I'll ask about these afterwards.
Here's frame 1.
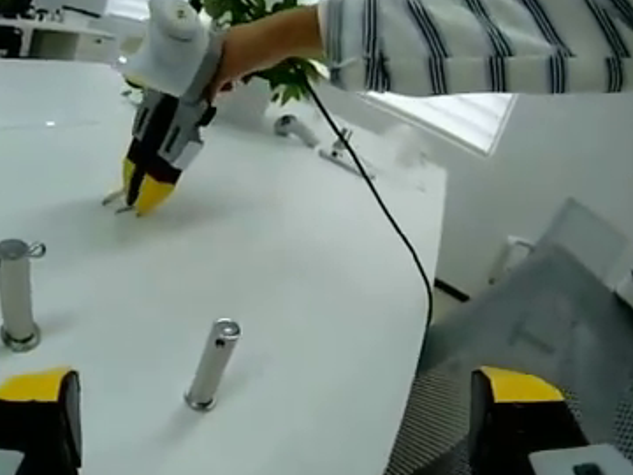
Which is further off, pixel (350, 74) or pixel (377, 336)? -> pixel (377, 336)
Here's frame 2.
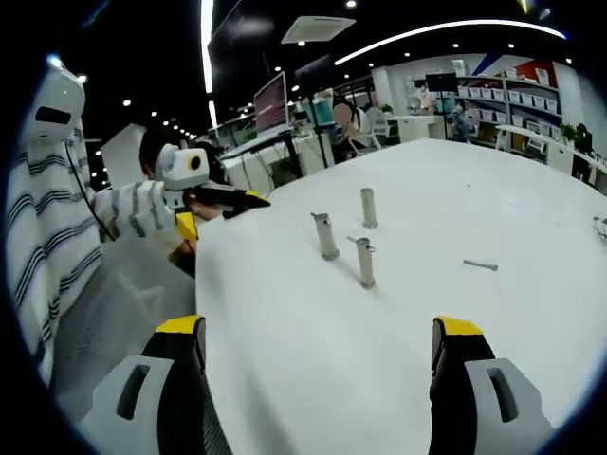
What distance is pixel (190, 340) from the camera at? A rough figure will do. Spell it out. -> seven centimetres
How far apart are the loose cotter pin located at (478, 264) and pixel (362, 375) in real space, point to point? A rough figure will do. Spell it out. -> nineteen centimetres
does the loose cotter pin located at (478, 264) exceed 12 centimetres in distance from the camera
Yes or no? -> yes
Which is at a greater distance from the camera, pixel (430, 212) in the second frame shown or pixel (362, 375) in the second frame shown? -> pixel (430, 212) in the second frame shown
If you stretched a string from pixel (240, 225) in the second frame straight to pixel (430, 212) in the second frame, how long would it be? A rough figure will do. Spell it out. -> forty-two centimetres
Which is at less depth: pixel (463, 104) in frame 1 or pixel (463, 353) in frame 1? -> pixel (463, 353) in frame 1
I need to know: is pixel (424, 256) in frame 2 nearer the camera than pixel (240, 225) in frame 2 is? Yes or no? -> yes
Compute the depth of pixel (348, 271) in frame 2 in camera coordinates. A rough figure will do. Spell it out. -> twenty-five centimetres
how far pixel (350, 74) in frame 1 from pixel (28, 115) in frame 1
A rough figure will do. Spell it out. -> fifty centimetres
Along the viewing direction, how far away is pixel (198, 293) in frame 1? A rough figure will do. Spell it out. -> twenty-eight centimetres
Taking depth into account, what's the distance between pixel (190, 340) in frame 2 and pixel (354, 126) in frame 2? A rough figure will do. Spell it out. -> two hundred forty-two centimetres
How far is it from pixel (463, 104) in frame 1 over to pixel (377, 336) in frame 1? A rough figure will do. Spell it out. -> two hundred twenty-three centimetres
